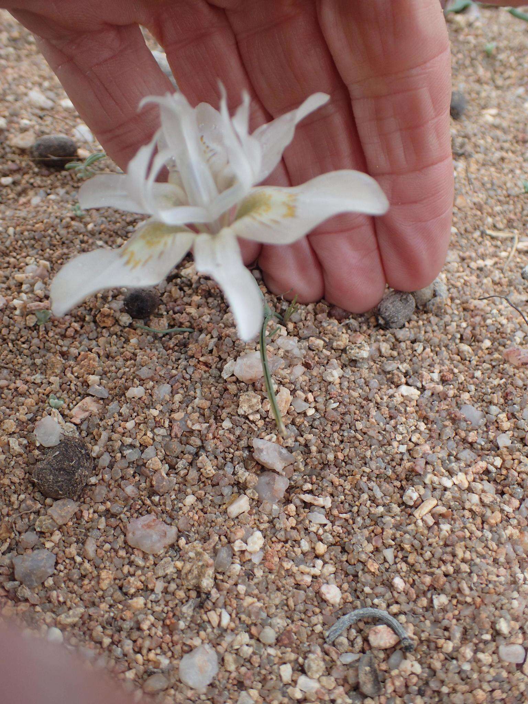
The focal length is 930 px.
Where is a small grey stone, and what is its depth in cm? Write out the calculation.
Position in the image: (53, 151)
Endpoints: (30, 152), (76, 149)
Size in pixels = sqrt((76 - 30)^2 + (152 - 149)^2) = 46 px
Physical size: about 1.1 cm
Distance = focal length * physical size / size in pixels = 930 * 1.1 / 46 = 22.2 cm
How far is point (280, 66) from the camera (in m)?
0.180
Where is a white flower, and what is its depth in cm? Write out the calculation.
Position in the image: (208, 203)
Endpoints: (53, 279), (366, 175)
Size in pixels = sqrt((366 - 53)^2 + (279 - 175)^2) = 330 px
Physical size: about 5.0 cm
Distance = focal length * physical size / size in pixels = 930 * 5.0 / 330 = 14.1 cm
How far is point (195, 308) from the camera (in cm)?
18.4
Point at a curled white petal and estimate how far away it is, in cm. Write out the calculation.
Position in the image: (305, 206)
Endpoints: (226, 228), (379, 187)
Size in pixels = sqrt((379 - 226)^2 + (228 - 187)^2) = 158 px
Physical size: about 2.4 cm
Distance = focal length * physical size / size in pixels = 930 * 2.4 / 158 = 14.1 cm
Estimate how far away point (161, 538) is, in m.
0.158
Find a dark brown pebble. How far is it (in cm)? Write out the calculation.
Position in the image: (64, 469)
Endpoints: (44, 494), (85, 443)
Size in pixels = sqrt((85 - 44)^2 + (494 - 443)^2) = 65 px
Physical size: about 1.1 cm
Distance = focal length * physical size / size in pixels = 930 * 1.1 / 65 = 15.7 cm
